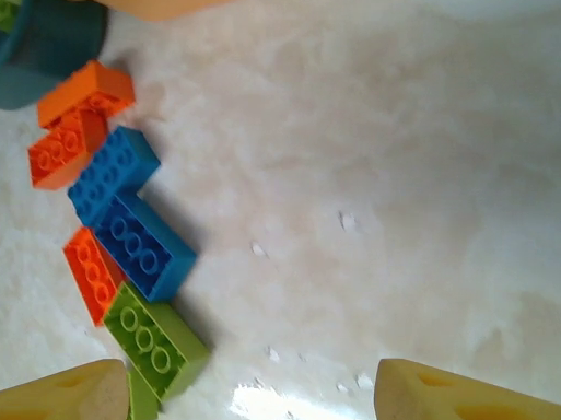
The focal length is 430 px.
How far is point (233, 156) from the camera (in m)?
0.241
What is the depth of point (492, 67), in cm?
17.3
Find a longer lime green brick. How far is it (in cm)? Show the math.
Position in the image: (164, 350)
Opposite edges: (116, 295), (191, 384)
Size in the image = sqrt((191 - 116)^2 + (384 - 295)^2) = 116 px
True size ≈ 6.7 cm
Depth = focal length * true size / size in the image = 430 * 6.7 / 116 = 24.8 cm
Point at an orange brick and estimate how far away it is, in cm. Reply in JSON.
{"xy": [98, 88], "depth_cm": 26.4}
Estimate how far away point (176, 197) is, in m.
0.262
